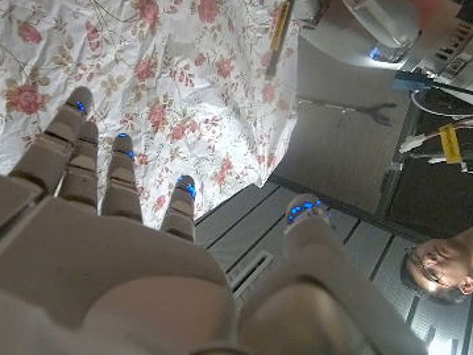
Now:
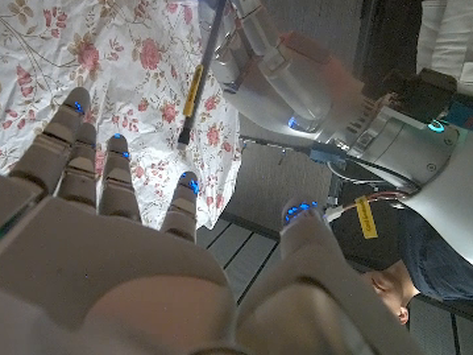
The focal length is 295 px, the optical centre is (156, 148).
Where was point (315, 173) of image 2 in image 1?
[379, 137]
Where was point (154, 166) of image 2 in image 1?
[208, 122]
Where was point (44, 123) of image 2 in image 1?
[109, 77]
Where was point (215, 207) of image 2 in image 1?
[266, 166]
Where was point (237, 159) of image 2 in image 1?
[293, 117]
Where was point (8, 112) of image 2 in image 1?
[79, 66]
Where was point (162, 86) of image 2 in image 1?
[219, 40]
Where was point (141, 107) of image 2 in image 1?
[198, 62]
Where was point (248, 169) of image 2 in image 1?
[302, 131]
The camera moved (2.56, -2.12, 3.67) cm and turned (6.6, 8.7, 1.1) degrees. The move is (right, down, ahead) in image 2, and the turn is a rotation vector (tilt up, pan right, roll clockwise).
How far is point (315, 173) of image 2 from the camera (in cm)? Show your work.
Match in image 1: (379, 137)
Lens distortion: small
With the camera's turn undone = (379, 137) rotated by (-6.6, -8.7, -1.1) degrees = (316, 167)
Parallax in y = 167 - 173 = -6 px, too small to triangulate
Depth ≈ 198.1 cm
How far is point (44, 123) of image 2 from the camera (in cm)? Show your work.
Match in image 1: (109, 77)
Lens distortion: small, but non-square pixels can throw off triangulation
Depth ≈ 62.6 cm
